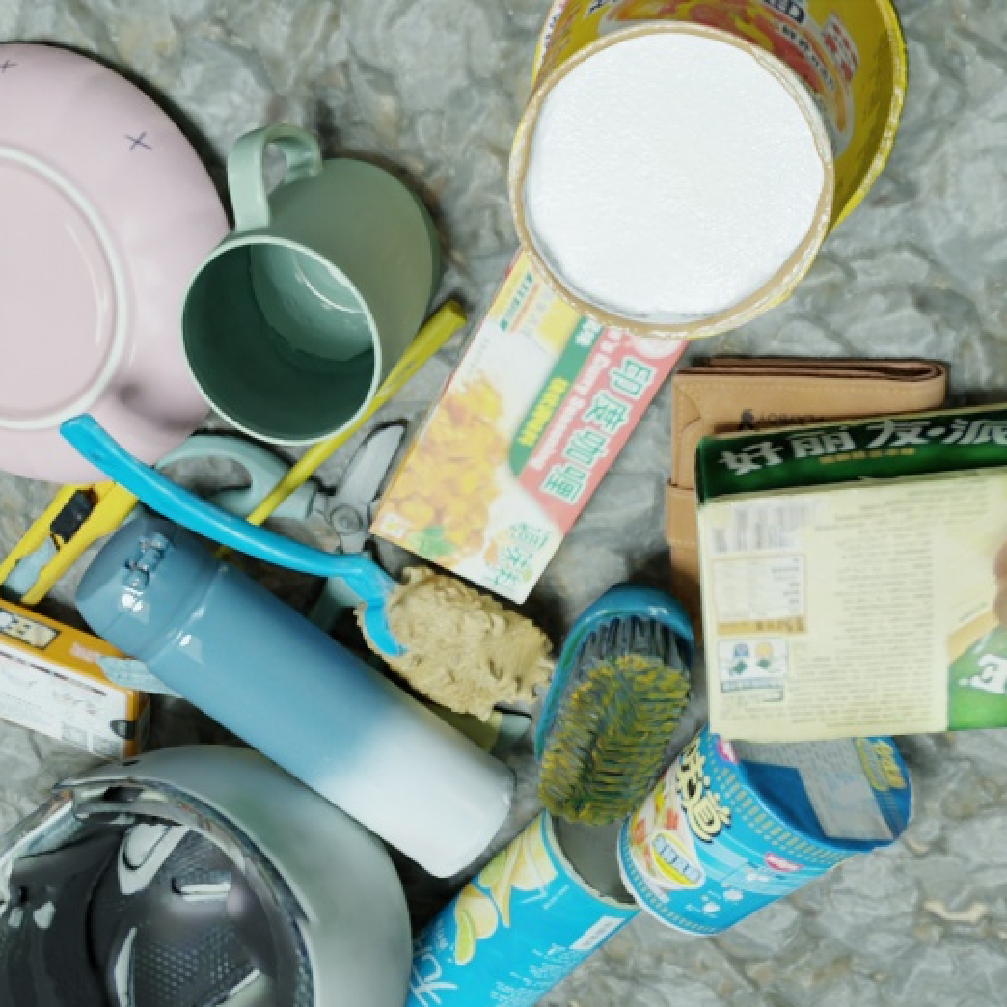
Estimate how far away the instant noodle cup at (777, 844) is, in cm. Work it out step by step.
Edge pixels: (622, 881), (893, 741)
Real size across the view ≈ 13.8 cm
Size in the image = √((893 - 622)² + (881 - 741)²) = 305 px
Focal length ≈ 1770 px
Distance from the camera = focal length · real size / size in the image = 1770 · 13.8 / 305 = 80.1 cm
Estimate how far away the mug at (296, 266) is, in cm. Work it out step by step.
Edge pixels: (364, 161), (235, 429)
Real size across the view ≈ 11.7 cm
Size in the image = √((364 - 235)² + (429 - 161)²) = 297 px
Distance from the camera = focal length · real size / size in the image = 1770 · 11.7 / 297 = 69.7 cm
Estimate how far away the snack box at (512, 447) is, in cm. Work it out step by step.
Edge pixels: (589, 316), (447, 569)
Real size across the view ≈ 12.2 cm
Size in the image = √((589 - 447)² + (569 - 316)²) = 290 px
Distance from the camera = focal length · real size / size in the image = 1770 · 12.2 / 290 = 74.5 cm
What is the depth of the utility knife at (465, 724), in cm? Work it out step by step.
Edge pixels: (107, 678), (527, 730)
Real size across the view ≈ 20.6 cm
Size in the image = √((527 - 107)² + (730 - 678)²) = 423 px
Distance from the camera = focal length · real size / size in the image = 1770 · 20.6 / 423 = 86.2 cm
